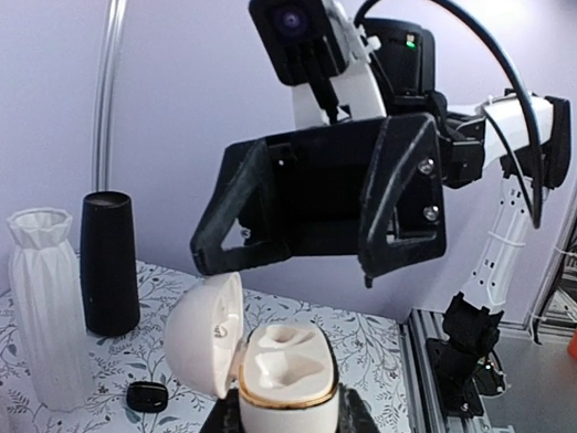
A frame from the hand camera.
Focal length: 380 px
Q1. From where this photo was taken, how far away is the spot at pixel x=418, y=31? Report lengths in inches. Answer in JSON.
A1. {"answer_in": 8.8}

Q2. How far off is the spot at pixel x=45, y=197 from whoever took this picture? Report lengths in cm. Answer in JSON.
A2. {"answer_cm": 63.5}

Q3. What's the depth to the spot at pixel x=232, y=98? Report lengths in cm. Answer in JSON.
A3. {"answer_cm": 70.4}

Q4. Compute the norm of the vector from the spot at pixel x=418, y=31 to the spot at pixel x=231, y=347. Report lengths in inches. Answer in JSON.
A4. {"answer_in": 9.1}

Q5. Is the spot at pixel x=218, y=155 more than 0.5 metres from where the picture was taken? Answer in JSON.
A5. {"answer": true}

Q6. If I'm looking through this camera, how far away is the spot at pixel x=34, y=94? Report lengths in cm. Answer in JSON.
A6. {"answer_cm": 54.4}

